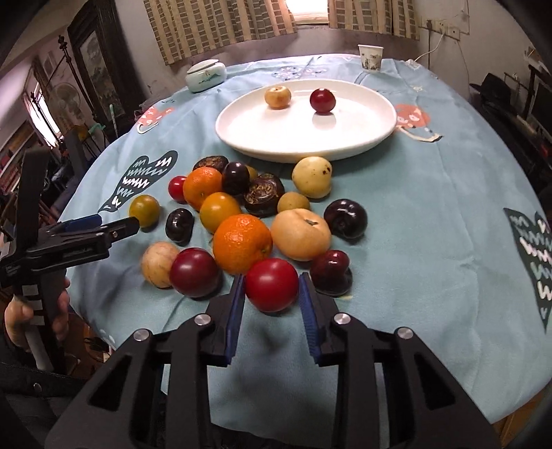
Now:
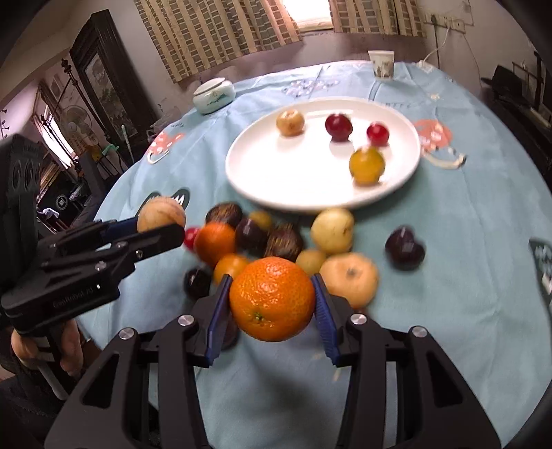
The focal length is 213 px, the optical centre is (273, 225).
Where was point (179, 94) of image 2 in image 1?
[170, 76]
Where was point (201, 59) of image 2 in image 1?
[196, 43]
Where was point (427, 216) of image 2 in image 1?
[402, 175]
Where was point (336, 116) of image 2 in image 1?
[321, 90]
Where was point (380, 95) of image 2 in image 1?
[364, 83]
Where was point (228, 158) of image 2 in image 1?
[217, 122]
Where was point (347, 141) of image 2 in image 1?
[329, 113]
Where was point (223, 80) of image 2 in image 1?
[217, 61]
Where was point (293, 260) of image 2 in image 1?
[275, 203]
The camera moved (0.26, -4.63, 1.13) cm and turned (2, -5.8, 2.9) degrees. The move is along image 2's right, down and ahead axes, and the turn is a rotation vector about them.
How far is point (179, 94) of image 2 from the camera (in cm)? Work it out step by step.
Match in image 1: (170, 76)
Lens distortion: too large to triangulate
Depth: about 125.2 cm
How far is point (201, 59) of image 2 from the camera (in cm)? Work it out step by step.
Match in image 1: (196, 43)
Lens distortion: too large to triangulate
Depth: about 94.7 cm
